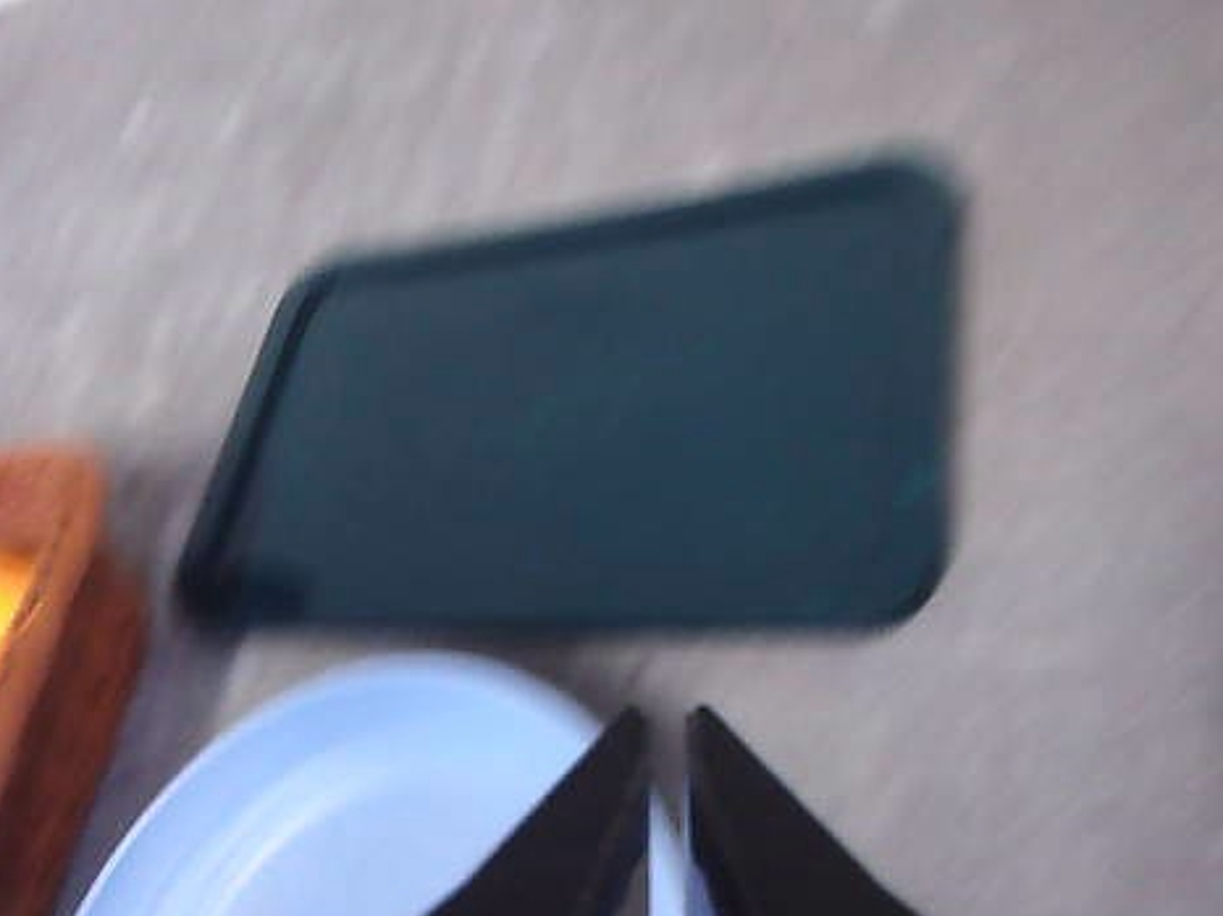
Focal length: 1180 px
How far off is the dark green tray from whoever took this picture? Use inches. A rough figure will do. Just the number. 14
